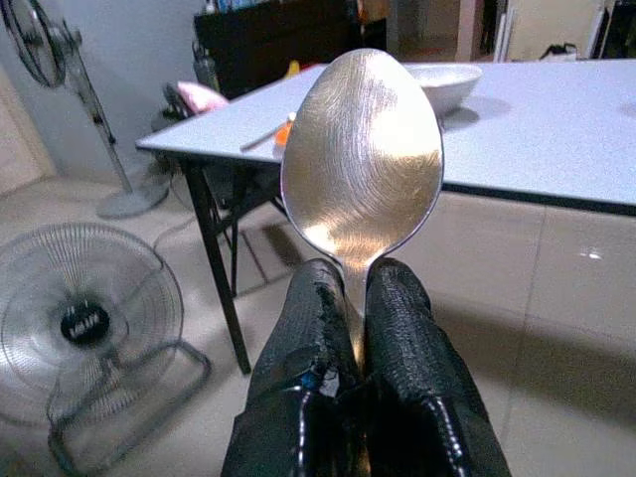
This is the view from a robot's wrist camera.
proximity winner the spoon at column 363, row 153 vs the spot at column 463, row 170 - The spoon at column 363, row 153
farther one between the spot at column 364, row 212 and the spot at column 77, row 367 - The spot at column 77, row 367
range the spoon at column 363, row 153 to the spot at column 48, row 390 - 93.7 cm
